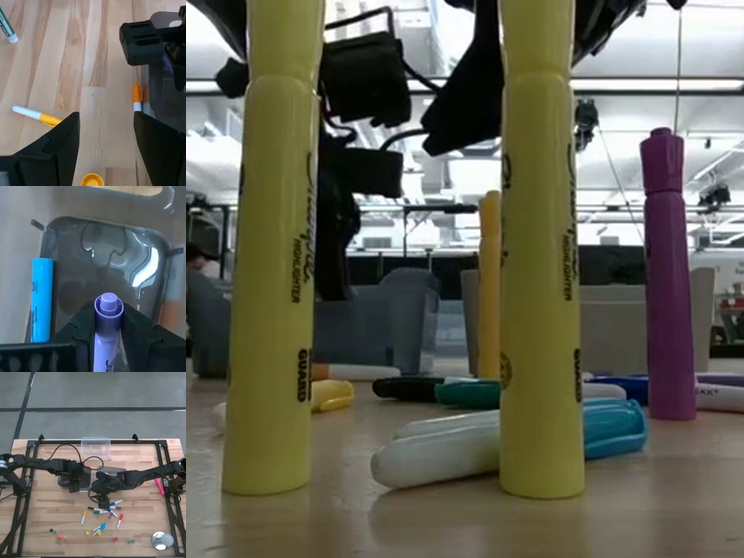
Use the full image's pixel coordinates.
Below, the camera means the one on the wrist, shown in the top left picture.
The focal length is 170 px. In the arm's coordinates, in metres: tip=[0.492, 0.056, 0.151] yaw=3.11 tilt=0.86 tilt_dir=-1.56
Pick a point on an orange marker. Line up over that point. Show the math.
Orange marker: at (137, 97)
Spot straight below the gripper: (106, 155)
Error right in the picture ≈ 0.053 m
Error up in the picture ≈ 0.090 m
Picture right, in the arm's axes = (cos(yaw), sin(yaw)) = (cos(3.11), sin(3.11)) = (-1.000, 0.032)
Picture up, in the arm's axes = (-sin(yaw), cos(yaw)) = (-0.032, -1.000)
Move = error right × picture right + error up × picture up = 0.053 × (-1.000, 0.032) + 0.090 × (-0.032, -1.000) = (-0.056, -0.088) m
Target = tip + move = (0.492, 0.056) + (-0.056, -0.088) = (0.436, -0.032) m
Distance to move = √((-0.056)² + (-0.088)²) = 0.104 m
Lined up to begin with (within 0.02 m)? 0.104 ≥ 0.02, so no
